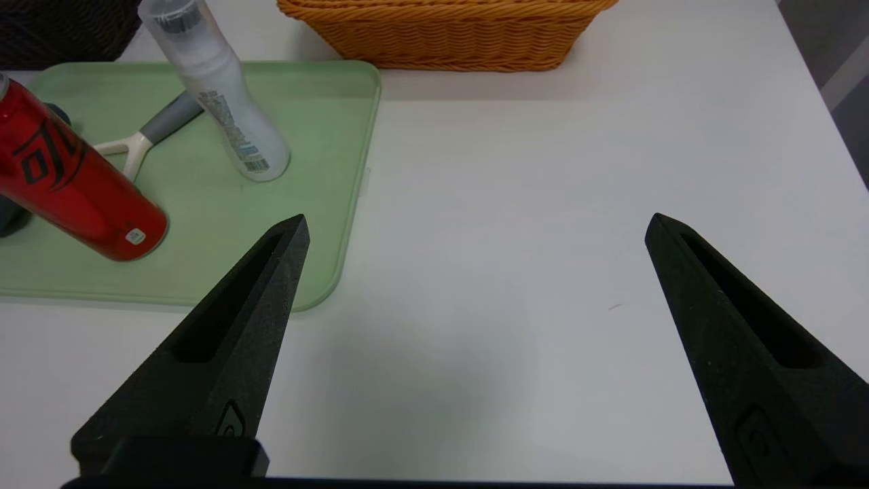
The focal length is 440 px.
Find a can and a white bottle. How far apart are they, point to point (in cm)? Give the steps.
Can: at (62, 180), depth ≈ 27.4 cm
White bottle: at (179, 21), depth ≈ 26.3 cm
Gap in the image plane ≈ 12.4 cm
Depth gap = 27.4 - 26.3 = 1.1 cm
Distance = √(gap in the image plane² + depth gap²) = √(12.4² + 1.1²) = 12.4 cm
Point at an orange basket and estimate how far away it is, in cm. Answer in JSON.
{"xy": [415, 34], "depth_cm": 39.4}
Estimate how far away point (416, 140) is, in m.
0.398
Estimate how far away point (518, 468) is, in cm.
25.9
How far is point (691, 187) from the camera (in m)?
0.351
